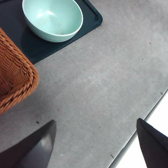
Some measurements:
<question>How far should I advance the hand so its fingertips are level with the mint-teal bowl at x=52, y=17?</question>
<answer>I'd say 31.8 centimetres.</answer>
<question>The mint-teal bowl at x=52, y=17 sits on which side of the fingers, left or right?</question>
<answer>Left!</answer>
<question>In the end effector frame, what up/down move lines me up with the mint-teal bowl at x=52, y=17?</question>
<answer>The mint-teal bowl at x=52, y=17 is 7.9 centimetres up.</answer>
